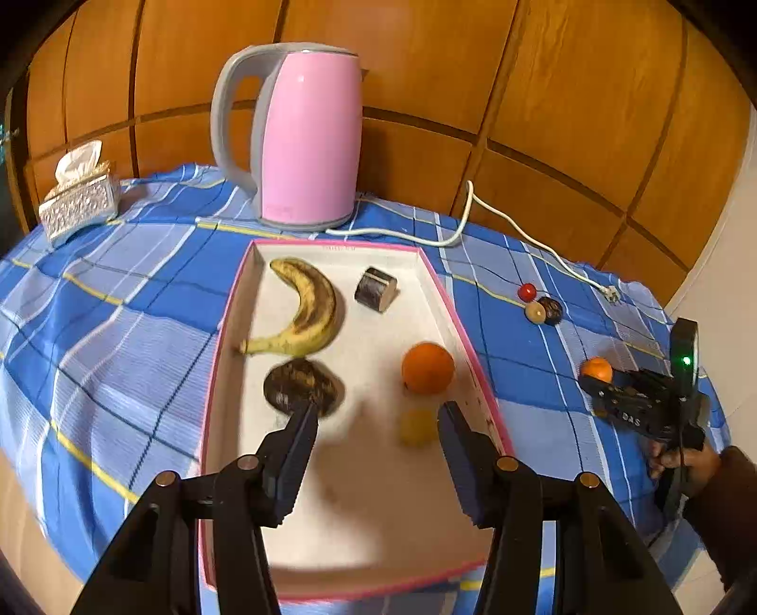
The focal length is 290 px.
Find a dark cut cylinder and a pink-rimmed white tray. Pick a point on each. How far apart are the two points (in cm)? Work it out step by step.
Dark cut cylinder: pixel (375, 295), depth ≈ 25.0 cm
Pink-rimmed white tray: pixel (449, 313), depth ≈ 25.3 cm
Offset across the image ≈ 6.7 cm
Depth offset = 25.3 − 25.0 = 0.3 cm
Straight-line distance = √(offset across the image² + depth offset²) = √(6.7² + 0.3²) = 6.7 cm
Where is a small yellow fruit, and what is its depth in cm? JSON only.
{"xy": [417, 426], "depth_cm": 17.8}
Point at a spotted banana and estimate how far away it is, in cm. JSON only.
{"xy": [303, 311], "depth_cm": 22.6}
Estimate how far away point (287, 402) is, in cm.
16.0
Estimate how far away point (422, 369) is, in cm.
20.0
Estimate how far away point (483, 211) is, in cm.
49.8
